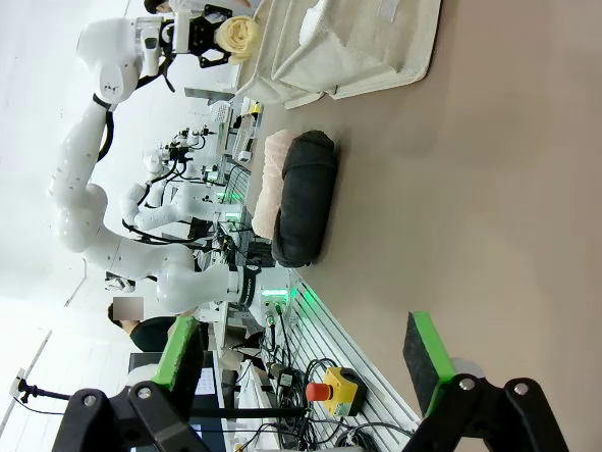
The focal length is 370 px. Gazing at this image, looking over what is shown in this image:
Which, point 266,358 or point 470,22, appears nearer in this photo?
point 470,22

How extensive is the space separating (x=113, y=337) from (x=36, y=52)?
3986 mm

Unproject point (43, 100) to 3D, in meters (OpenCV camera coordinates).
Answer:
(-3.456, -1.674, 3.884)

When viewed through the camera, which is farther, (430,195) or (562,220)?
(430,195)

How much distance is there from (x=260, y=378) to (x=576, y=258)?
1.294 metres

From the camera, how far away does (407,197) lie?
0.382 metres

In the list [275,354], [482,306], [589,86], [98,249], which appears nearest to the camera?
[589,86]

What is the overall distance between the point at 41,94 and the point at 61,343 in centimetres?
321.9

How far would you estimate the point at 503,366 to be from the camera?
230 mm

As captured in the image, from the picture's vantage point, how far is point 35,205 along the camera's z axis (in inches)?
159.43

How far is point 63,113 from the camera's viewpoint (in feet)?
13.211

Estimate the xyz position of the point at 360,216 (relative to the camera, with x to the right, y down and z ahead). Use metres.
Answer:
(0.077, -0.012, 0.479)

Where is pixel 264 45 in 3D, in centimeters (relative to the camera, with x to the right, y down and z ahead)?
(-6.6, -32.0, 60.1)

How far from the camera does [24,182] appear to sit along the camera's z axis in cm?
394.8

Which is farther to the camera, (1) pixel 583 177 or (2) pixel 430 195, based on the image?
(2) pixel 430 195

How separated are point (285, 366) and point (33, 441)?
9.113 feet

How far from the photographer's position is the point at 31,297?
4.168 metres

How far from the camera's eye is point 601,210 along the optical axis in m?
0.174

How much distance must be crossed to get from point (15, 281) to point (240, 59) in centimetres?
526.2

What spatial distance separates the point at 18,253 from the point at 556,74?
5622 mm

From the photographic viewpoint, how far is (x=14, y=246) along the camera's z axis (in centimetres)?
399.5

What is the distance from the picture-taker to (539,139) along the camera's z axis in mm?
227

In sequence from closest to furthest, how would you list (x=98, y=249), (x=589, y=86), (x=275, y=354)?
(x=589, y=86) → (x=98, y=249) → (x=275, y=354)
